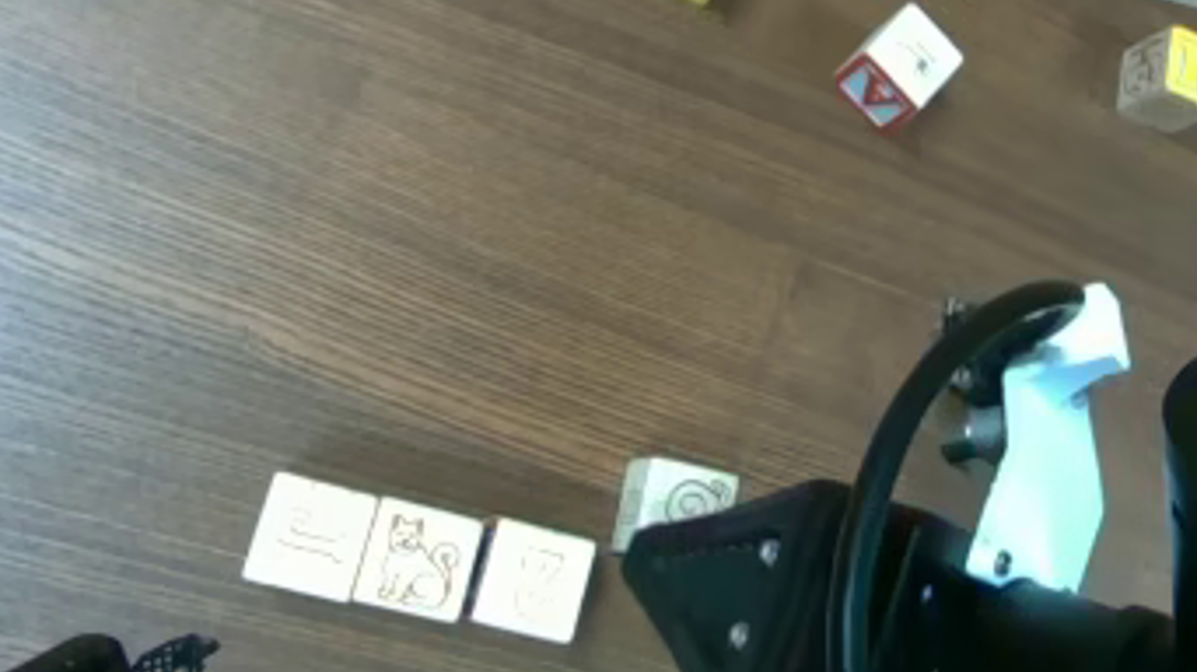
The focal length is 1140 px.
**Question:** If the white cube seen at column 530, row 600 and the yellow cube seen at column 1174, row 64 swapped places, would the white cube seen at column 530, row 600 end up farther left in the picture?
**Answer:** no

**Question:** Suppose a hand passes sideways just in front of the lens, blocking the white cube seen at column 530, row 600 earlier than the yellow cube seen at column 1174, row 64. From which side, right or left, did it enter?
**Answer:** left

